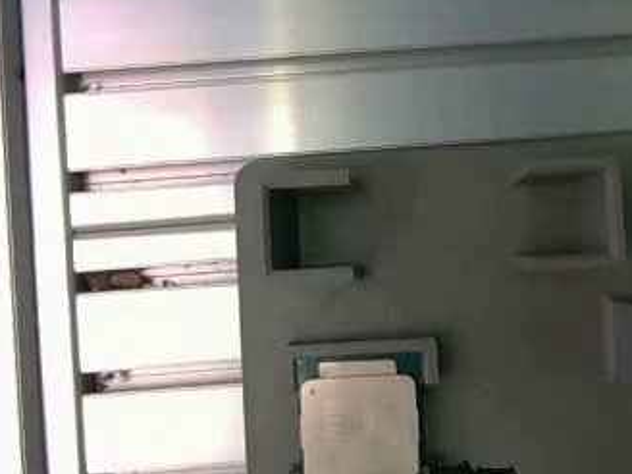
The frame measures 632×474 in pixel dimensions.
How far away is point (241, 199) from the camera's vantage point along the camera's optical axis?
0.998 ft

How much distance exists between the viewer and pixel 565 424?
289 mm

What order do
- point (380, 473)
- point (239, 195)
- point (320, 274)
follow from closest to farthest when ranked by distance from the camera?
1. point (320, 274)
2. point (380, 473)
3. point (239, 195)

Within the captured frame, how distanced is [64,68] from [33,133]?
29 millimetres

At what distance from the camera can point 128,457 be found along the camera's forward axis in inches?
12.38

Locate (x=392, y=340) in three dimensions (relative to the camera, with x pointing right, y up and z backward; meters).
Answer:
(0.029, -0.038, -0.285)

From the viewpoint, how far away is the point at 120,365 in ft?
1.03

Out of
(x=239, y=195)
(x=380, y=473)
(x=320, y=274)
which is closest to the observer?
(x=320, y=274)

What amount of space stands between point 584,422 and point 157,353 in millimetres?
170

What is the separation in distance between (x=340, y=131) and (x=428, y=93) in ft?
0.13

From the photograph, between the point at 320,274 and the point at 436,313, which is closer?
the point at 320,274

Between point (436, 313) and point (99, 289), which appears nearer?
point (436, 313)

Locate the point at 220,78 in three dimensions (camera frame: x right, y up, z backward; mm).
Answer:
(-38, 64, -313)

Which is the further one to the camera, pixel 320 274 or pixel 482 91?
pixel 482 91

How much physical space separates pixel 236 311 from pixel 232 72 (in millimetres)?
95

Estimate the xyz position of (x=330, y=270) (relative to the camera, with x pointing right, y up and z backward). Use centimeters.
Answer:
(0.5, -1.1, -26.1)

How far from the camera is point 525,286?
0.29m

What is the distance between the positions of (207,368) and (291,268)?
0.06 meters

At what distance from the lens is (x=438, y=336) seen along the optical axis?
11.59 inches

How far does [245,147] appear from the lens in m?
0.31

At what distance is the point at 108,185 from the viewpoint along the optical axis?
31.9cm

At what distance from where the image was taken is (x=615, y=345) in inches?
11.06

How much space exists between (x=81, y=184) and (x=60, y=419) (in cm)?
9.3
